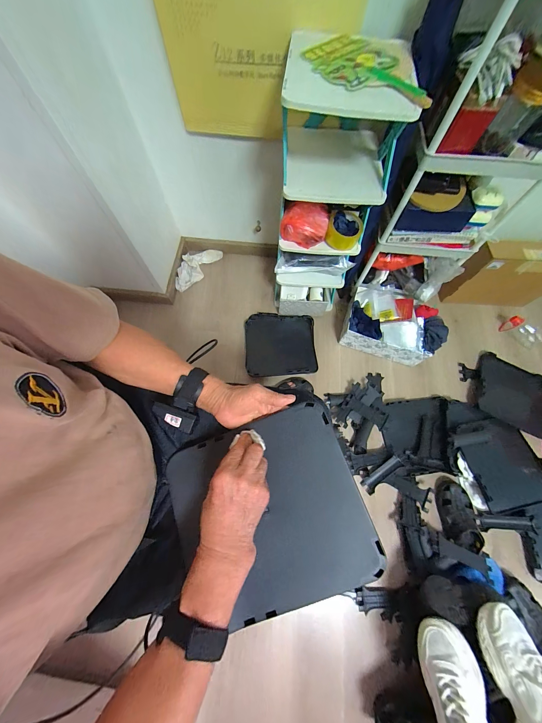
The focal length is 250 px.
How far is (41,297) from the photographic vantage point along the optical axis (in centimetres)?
24.5

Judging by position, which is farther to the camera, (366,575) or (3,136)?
(3,136)

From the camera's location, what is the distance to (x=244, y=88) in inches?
24.13

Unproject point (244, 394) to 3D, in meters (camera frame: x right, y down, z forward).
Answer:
(-0.038, 0.047, 0.353)

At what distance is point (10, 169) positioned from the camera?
54.2 cm

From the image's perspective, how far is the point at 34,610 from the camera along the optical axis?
0.180 meters

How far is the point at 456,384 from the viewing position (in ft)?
2.883

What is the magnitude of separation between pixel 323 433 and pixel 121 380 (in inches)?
11.91

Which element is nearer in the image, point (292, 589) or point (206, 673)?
point (206, 673)

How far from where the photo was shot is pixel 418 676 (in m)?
0.580

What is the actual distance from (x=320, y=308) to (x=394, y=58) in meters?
0.592

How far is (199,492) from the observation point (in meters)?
0.373

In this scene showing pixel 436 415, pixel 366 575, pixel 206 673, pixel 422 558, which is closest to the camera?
pixel 206 673

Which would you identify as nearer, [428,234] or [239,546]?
[239,546]

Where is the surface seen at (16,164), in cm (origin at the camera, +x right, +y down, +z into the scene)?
(-55.4, -42.8, 53.5)

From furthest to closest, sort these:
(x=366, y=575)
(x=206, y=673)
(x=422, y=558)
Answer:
(x=422, y=558)
(x=366, y=575)
(x=206, y=673)

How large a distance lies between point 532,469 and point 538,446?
7.5cm

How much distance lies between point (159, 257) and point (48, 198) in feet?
1.528

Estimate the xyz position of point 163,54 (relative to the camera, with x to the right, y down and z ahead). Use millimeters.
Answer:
(-237, -678, 542)

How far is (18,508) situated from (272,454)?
271mm

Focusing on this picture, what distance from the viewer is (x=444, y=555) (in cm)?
66.9

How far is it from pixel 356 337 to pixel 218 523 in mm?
732

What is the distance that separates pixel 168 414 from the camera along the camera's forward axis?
1.206 ft
